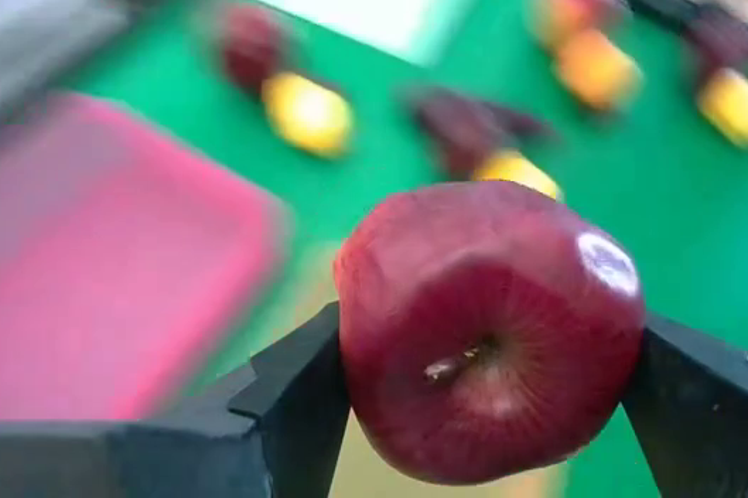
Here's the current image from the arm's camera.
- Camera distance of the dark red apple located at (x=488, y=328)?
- About 7.8 cm
